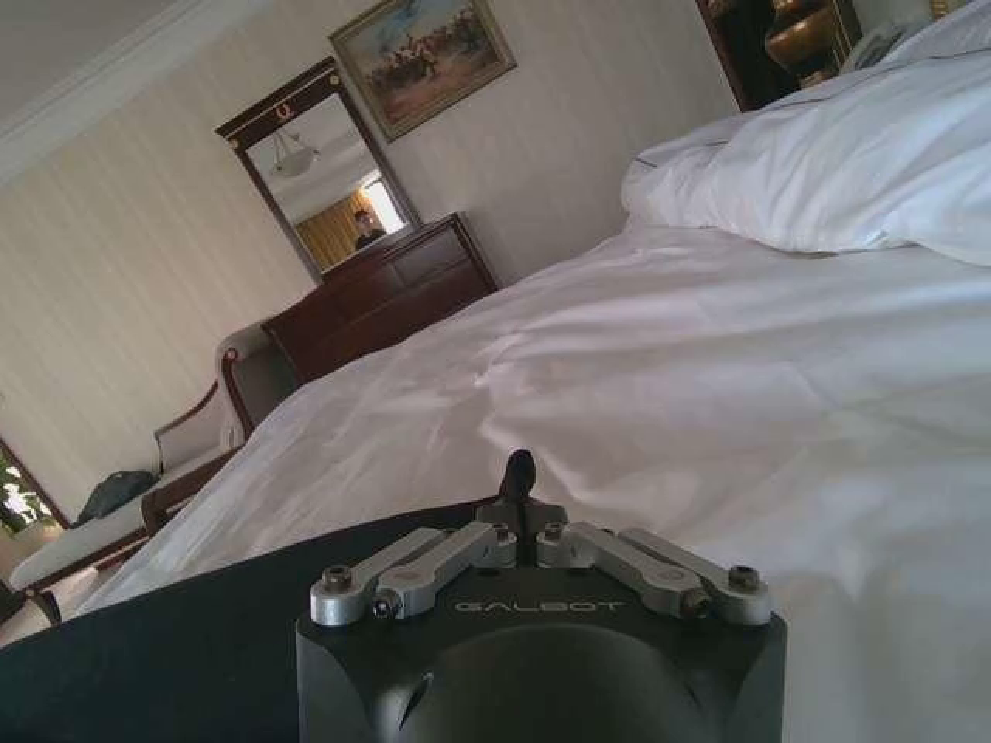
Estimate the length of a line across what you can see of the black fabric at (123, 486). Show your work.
Actual size ≈ 42.4 cm
Edge pixels: (81, 512), (147, 472)
Size in pixels = √((147 - 81)² + (512 - 472)²) = 77 px
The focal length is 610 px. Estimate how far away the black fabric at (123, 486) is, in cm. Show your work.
Depth = focal length × actual size / size in pixels = 610 × 42.4 / 77 = 335.9 cm
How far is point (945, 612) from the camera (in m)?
0.194
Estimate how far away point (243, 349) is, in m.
2.930
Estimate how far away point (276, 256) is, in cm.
348.2
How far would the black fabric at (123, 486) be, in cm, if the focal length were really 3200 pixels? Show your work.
Depth = focal length × actual size / size in pixels = 3200 × 42.4 / 77 = 1762.1 cm
